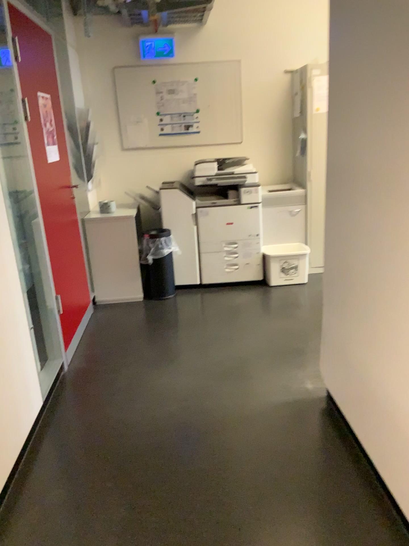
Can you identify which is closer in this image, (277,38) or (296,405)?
(296,405)

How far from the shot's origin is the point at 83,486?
191 centimetres

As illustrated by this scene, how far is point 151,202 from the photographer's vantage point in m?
4.57

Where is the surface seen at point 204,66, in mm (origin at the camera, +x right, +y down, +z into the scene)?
(9, -1923, 4340)

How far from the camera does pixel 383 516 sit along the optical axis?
65.7 inches

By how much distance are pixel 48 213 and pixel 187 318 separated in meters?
1.34

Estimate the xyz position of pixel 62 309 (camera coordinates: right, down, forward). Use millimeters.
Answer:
(-904, 269, 2887)

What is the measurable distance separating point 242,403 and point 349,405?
590 millimetres

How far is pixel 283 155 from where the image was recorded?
4645 millimetres

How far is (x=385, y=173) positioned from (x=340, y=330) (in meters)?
0.82

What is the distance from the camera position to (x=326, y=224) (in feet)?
6.57

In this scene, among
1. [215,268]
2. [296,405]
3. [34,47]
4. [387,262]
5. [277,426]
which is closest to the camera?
[387,262]

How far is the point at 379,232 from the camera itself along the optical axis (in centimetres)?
160

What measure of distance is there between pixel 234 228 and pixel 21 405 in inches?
99.7

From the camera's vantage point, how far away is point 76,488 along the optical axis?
6.23 ft

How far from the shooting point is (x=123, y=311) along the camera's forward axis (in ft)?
12.5

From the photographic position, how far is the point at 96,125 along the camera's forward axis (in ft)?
14.3

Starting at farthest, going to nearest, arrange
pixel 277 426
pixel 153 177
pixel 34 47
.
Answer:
pixel 153 177, pixel 34 47, pixel 277 426

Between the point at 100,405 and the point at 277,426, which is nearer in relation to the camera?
the point at 277,426

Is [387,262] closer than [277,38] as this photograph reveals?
Yes

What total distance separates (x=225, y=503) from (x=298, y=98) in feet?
12.5

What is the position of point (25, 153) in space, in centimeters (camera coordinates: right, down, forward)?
(-97, -61, 246)

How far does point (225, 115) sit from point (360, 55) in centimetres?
296
